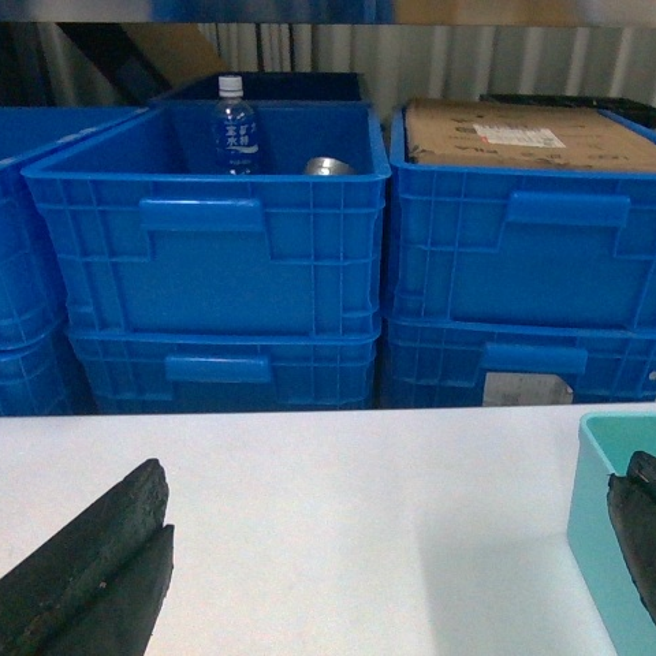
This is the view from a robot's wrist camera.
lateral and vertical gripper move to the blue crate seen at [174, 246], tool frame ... 16.3 centimetres to the left / 10.7 centimetres down.
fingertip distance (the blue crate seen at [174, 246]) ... 44.1 centimetres.
